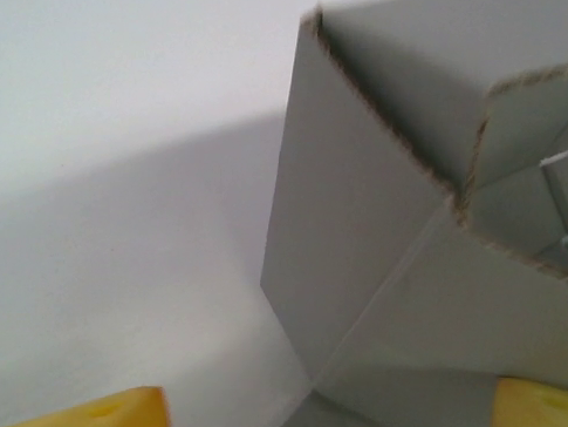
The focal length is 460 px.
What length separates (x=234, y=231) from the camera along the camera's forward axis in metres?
0.19

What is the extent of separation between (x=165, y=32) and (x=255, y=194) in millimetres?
117

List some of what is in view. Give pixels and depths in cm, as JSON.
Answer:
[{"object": "paper box", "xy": [388, 226], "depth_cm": 8.4}]

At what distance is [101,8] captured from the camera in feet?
0.86

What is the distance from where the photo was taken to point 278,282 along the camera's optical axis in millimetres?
155

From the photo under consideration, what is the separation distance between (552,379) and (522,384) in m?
0.01

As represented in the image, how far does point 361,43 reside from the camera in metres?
0.08

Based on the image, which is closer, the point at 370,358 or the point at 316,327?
the point at 370,358

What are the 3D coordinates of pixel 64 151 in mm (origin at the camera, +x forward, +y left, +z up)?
(203, 94, 26)

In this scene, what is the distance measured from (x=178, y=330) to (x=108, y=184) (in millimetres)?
72

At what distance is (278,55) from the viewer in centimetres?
26.6

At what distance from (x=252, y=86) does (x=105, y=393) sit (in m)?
0.17

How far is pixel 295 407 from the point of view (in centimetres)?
15.7

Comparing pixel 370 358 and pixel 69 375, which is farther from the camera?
pixel 69 375

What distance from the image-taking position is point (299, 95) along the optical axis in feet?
0.32

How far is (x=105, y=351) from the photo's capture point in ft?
0.52

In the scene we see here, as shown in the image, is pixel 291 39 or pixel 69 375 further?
pixel 291 39

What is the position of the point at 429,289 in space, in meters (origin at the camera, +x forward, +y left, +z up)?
(0.082, -0.027, -0.014)
